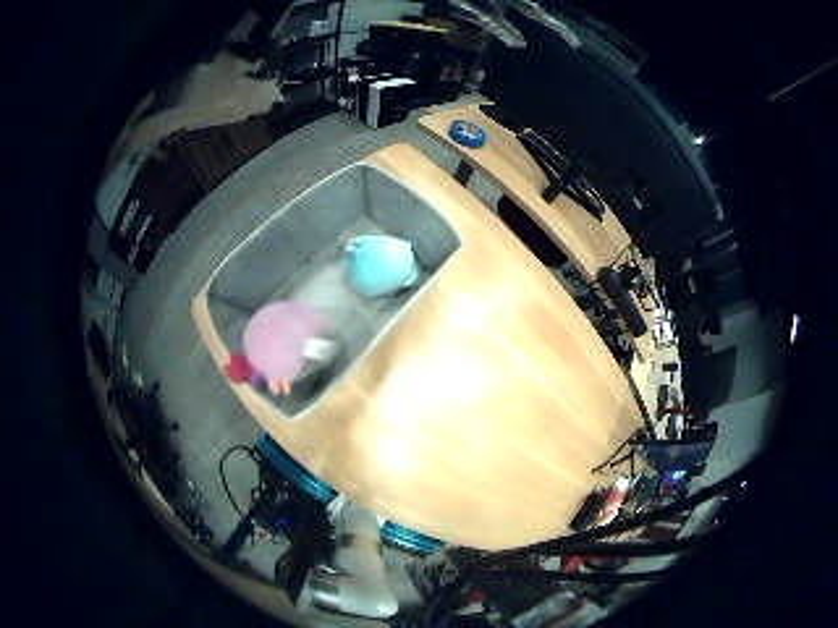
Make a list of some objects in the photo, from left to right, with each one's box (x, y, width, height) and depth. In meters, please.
1. gray fabric bin: [210, 162, 248, 254], 0.313 m
2. light blue plush toy: [346, 233, 73, 63], 0.316 m
3. blue tape roll: [448, 120, 39, 29], 0.497 m

